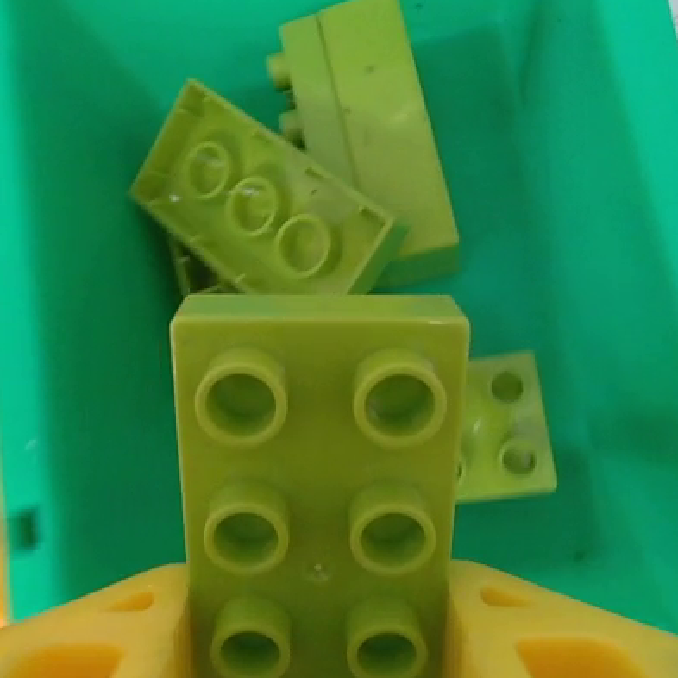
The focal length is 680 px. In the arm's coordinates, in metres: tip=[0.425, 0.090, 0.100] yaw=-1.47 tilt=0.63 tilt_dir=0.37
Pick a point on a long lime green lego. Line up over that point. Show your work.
Long lime green lego: at (318, 482)
Going straight down, the gripper lands at: (316, 601)
Gap right in the image: about 0.004 m
Gap up in the image: about 0.017 m
Image right, in the arm's axes = (cos(yaw), sin(yaw)) = (cos(-1.47), sin(-1.47)) = (0.101, -0.995)
Image up, in the arm's axes = (-sin(yaw), cos(yaw)) = (0.995, 0.101)
Move = gap right * image right + gap up * image up = 0.004 * (0.101, -0.995) + 0.017 * (0.995, 0.101) = (0.017, -0.002) m
New position = tip + move = (0.425, 0.090) + (0.017, -0.002) = (0.442, 0.088) m
Length of the move = sqrt(0.017^2 + (-0.002)^2) = 0.017 m
Lined up to begin with (within 0.02 m)? 0.017 < 0.02, so yes
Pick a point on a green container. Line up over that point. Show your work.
Green container: at (608, 273)
Going straight down, the gripper lands at: (316, 601)
Gap right in the image: about 0.050 m
Gap up in the image: about 0.052 m
Image right, in the arm's axes = (cos(yaw), sin(yaw)) = (cos(-1.47), sin(-1.47)) = (0.101, -0.995)
Image up, in the arm's axes = (-sin(yaw), cos(yaw)) = (0.995, 0.101)
Move = gap right * image right + gap up * image up = 0.050 * (0.101, -0.995) + 0.052 * (0.995, 0.101) = (0.057, -0.044) m
New position = tip + move = (0.425, 0.090) + (0.057, -0.044) = (0.482, 0.046) m
Length of the move = sqrt(0.057^2 + (-0.044)^2) = 0.072 m
Lined up to begin with (within 0.02 m)? 0.072 >= 0.02, so no
